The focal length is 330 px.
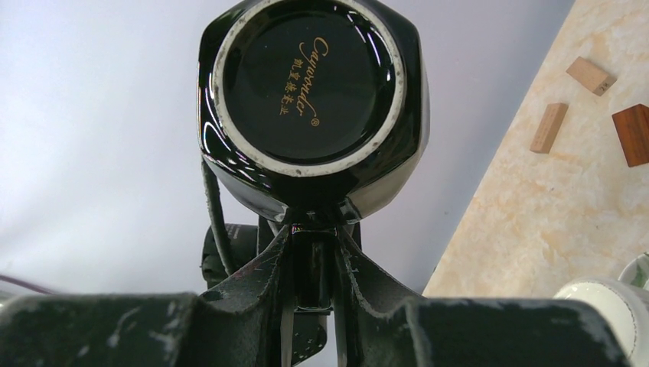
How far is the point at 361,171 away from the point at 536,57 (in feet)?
2.318

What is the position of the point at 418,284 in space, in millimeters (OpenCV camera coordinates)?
(212, 223, 748)

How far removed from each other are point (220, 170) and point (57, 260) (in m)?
0.803

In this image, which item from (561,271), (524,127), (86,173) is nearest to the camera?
(561,271)

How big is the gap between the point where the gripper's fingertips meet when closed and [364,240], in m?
0.574

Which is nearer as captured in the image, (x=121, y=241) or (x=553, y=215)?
(x=553, y=215)

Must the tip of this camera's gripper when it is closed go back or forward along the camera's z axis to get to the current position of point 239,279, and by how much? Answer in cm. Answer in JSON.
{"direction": "back", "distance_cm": 6.3}

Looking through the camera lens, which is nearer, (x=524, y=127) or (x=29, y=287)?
(x=524, y=127)

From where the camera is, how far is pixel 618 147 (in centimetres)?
38.9

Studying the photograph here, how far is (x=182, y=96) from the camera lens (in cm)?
59.9

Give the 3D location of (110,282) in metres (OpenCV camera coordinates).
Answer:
(-0.455, 0.206, 0.695)

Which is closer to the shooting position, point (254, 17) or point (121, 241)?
point (254, 17)

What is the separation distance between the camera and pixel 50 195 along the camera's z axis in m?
0.635

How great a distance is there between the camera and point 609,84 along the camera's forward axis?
425mm

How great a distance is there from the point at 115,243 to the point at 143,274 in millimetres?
86

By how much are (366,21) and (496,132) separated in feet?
2.183

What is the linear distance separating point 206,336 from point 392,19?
0.085m

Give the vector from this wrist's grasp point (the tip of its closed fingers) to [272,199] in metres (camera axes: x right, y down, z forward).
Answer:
(-0.010, -0.017, -0.060)

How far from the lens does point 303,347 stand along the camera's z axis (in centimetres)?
32.3

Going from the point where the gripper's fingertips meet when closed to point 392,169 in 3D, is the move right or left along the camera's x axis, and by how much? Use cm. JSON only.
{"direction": "right", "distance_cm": 2.2}

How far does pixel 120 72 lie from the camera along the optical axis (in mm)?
580

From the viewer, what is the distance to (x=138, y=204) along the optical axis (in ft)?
2.137

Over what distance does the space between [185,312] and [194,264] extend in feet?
2.395

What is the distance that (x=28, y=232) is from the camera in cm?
65.5

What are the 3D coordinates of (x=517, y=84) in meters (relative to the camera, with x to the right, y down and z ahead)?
(0.373, -0.196, 0.634)

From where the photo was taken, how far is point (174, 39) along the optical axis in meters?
0.570

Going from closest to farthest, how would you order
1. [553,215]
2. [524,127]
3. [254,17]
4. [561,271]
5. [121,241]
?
[254,17], [561,271], [553,215], [524,127], [121,241]
